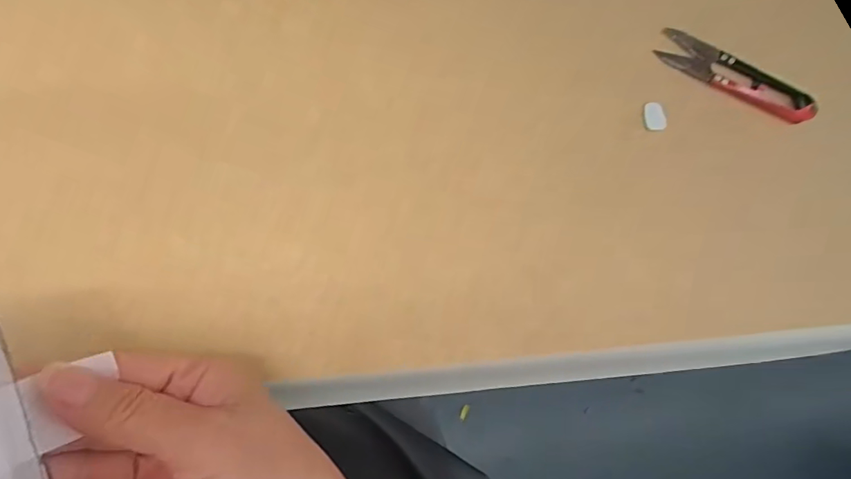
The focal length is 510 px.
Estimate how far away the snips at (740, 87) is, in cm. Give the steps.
Edge pixels: (661, 32), (817, 107)
Real size ≈ 10.6 cm
Apparent size = √((817 − 661)² + (107 − 32)²) = 173 px
Distance from the camera = focal length × real size / apparent size = 510 × 10.6 / 173 = 31.2 cm
